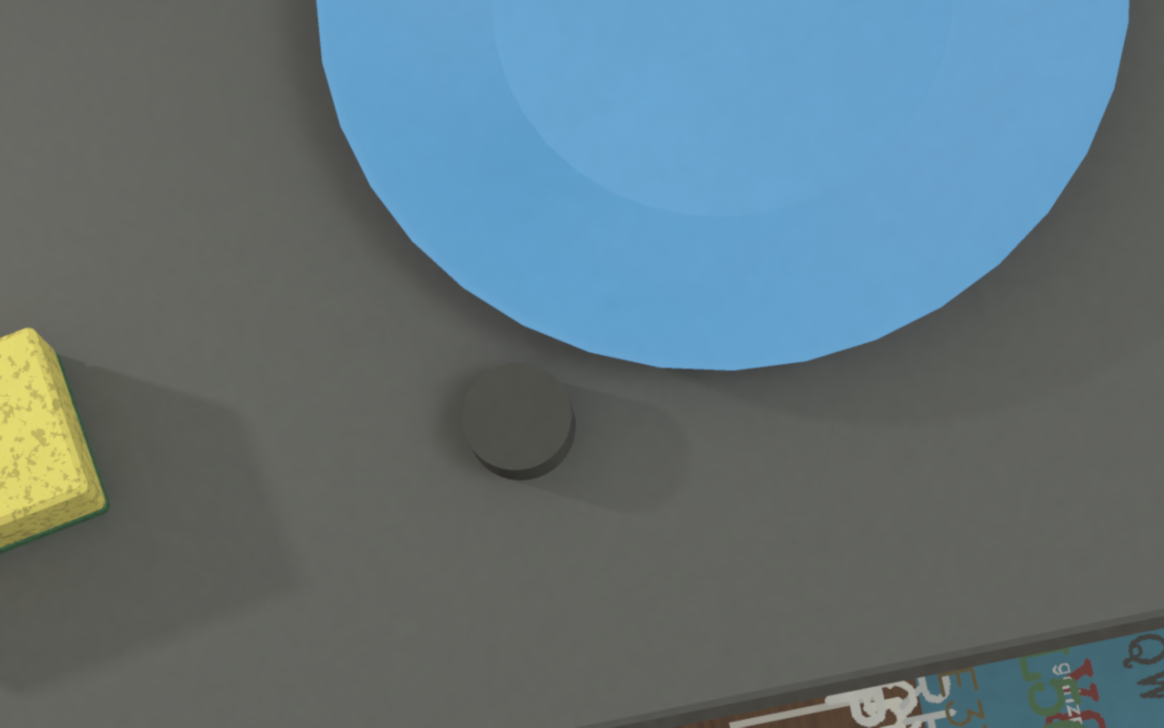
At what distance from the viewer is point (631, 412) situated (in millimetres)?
1000

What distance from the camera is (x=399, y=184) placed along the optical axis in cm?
100.4

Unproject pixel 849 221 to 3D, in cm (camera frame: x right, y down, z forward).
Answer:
(8.5, -4.5, 100.0)

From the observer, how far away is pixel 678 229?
3.304 feet

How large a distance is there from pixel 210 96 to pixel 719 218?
0.570ft

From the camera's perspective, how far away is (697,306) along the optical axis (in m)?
0.99

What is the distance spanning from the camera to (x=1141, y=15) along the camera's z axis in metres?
1.02

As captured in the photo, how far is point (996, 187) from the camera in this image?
99.1cm

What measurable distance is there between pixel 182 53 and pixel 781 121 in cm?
19.9

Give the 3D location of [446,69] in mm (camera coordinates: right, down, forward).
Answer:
(-44, -95, 1023)

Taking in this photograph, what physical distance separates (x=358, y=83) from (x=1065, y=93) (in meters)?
0.23

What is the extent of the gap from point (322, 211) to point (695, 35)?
134 mm

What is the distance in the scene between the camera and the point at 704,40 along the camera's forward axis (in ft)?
3.36

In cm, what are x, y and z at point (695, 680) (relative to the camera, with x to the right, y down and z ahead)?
(3.5, 9.8, 97.7)

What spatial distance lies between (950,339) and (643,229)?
103mm

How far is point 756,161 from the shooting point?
1012 mm

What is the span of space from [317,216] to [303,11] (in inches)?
2.79

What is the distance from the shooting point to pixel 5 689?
995 millimetres
